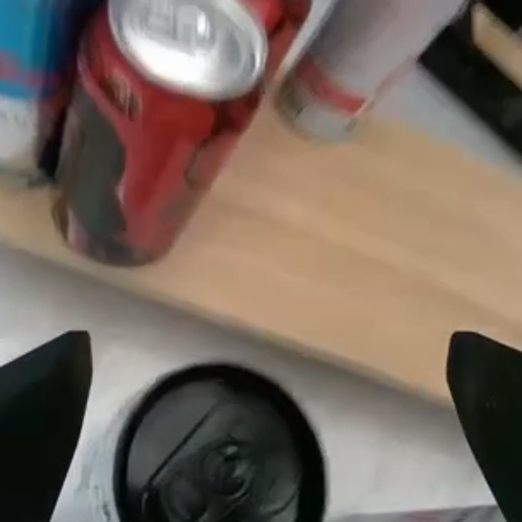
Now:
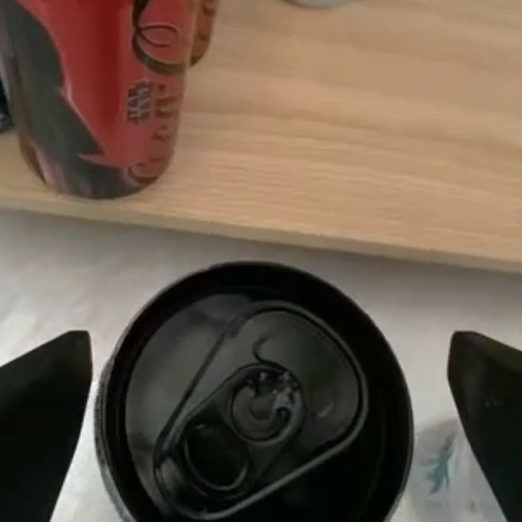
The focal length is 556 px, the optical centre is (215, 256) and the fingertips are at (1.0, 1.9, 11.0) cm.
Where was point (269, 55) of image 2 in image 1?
[270, 170]
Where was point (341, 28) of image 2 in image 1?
[333, 162]
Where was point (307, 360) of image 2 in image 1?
[264, 444]
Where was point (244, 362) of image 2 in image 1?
[220, 436]
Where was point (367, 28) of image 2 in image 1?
[353, 167]
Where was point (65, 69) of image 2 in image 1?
[126, 175]
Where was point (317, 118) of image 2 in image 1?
[297, 234]
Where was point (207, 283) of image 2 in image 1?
[205, 371]
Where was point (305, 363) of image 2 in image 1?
[262, 446]
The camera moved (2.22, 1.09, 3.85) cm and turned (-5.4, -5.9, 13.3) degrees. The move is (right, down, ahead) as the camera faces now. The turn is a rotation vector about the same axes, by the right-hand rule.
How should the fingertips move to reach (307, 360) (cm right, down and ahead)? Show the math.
Match in image 1: (264, 444)
Lens distortion: small
With the camera's turn undone = (264, 444) rotated by (5.4, 5.9, -13.3) degrees = (356, 368)
Shift in x = 356 - 307 = 49 px
Pixels from centre = 356 - 215 = 141 px
Depth = (focal length × move right - pixels from centre × move ahead) / shift = (556 × 2.22 - 141 × 3.85) / 49 = (1234.32 - 542.85) / 49 = 691.47 / 49 = 14.1 cm
Right of the camera = (x - centre x) × depth / focal length = (307 - 215) × 14.1 / 556 = 2.3 cm
Down from the camera = (y - centre y) × depth / focal length = (360 - 256) × 14.1 / 556 = 2.6 cm
Offset = (right, down, depth) - fingertips = (2.3, 2.6, 14.1) - (1.0, 1.9, 11.0) = (1.3, 0.7, 3.1) cm
Between the fingers? no
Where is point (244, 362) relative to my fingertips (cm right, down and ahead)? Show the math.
Match in image 1: (220, 436)
Lens distortion: small
With the camera's turn undone = (220, 436) rotated by (5.4, 5.9, -13.3) degrees = (311, 369)
Shift in x = 311 - 244 = 67 px
Pixels from centre = 311 - 215 = 96 px
Depth = (focal length × move right - pixels from centre × move ahead) / shift = (556 × 2.22 - 96 × 3.85) / 67 = (1234.32 - 369.6) / 67 = 864.72 / 67 = 12.9 cm
Right of the camera = (x - centre x) × depth / focal length = (244 - 215) × 12.9 / 556 = 0.7 cm
Down from the camera = (y - centre y) × depth / focal length = (362 - 256) × 12.9 / 556 = 2.5 cm
Offset = (right, down, depth) - fingertips = (0.7, 2.5, 12.9) - (1.0, 1.9, 11.0) = (-0.3, 0.6, 1.9) cm
Between the fingers? no
